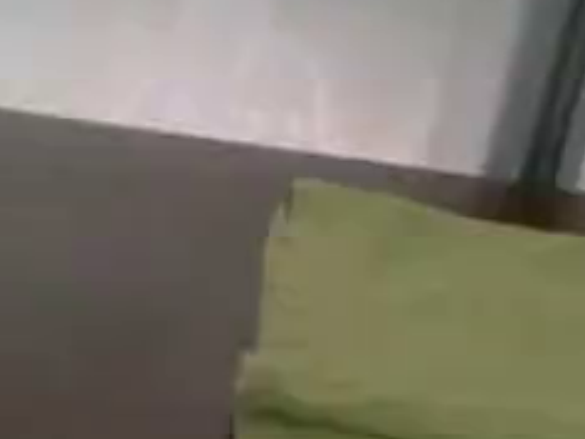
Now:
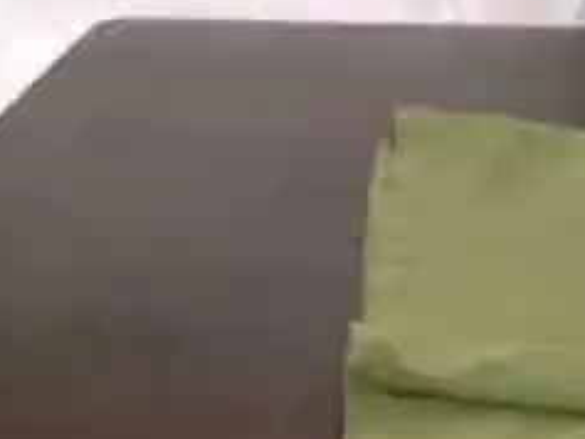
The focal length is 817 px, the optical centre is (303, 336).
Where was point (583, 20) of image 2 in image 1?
[433, 164]
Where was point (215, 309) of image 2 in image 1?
out of view
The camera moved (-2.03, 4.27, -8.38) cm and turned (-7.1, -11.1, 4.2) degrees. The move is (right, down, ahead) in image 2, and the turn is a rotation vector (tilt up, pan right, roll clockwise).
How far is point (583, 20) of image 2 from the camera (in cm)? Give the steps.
In image 1: (433, 164)
Lens distortion: small
Without the rotation = (433, 164) rotated by (7.1, 11.1, -4.2) degrees = (592, 27)
Shift in x = 592 - 583 = 9 px, too small to triangulate
Depth by eye: about 82.4 cm
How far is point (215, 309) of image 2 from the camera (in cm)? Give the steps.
In image 1: out of view, so can't triangulate
Depth by eye: about 37.7 cm
